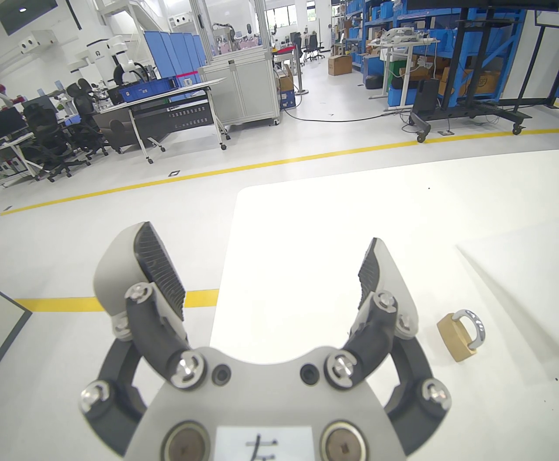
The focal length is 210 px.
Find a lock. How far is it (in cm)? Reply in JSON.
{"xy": [459, 343], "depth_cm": 21.3}
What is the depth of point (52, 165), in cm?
325.2
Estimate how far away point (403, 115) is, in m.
2.444
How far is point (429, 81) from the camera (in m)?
1.807
